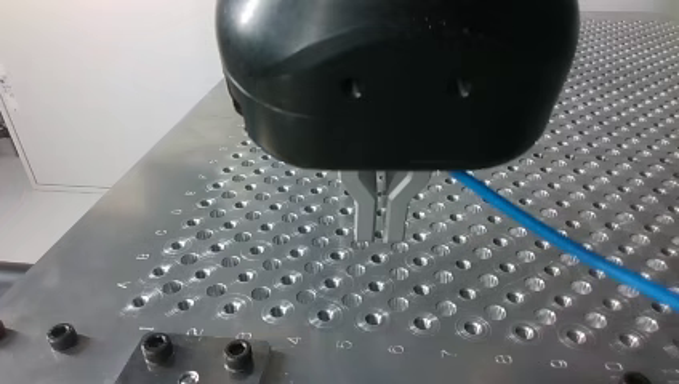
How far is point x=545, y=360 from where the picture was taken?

0.183 meters

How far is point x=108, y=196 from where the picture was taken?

0.285 meters

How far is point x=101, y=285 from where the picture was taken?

0.219 meters

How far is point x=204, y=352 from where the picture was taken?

0.180 meters

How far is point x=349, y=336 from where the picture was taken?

0.193 meters

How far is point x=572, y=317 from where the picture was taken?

0.202 meters

